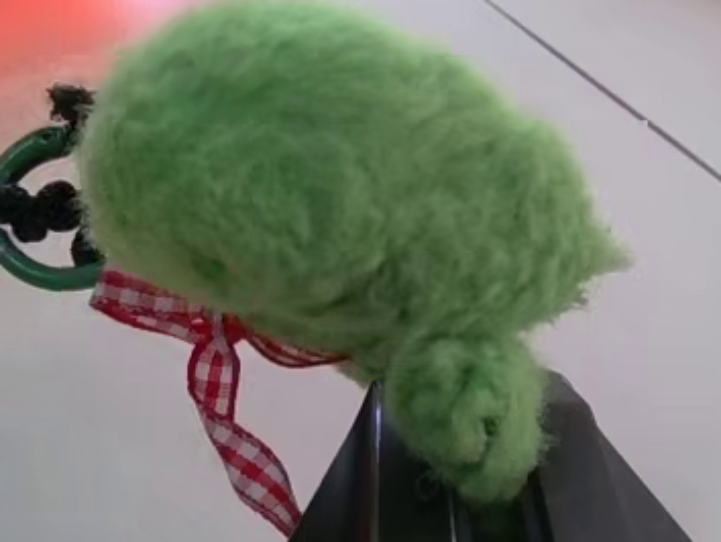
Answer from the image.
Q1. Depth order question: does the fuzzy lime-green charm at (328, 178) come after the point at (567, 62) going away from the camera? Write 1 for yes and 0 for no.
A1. 0

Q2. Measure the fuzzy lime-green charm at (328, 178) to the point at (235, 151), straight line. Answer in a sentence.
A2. Measured in 3D, the distance from the fuzzy lime-green charm at (328, 178) to the point at (235, 151) is 0.8cm.

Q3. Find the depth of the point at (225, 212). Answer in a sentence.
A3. In camera coordinates, the point at (225, 212) has a depth of 6.7cm.

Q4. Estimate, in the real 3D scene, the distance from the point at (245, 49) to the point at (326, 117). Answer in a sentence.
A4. A straight line from the point at (245, 49) to the point at (326, 117) would be 0.9cm long.

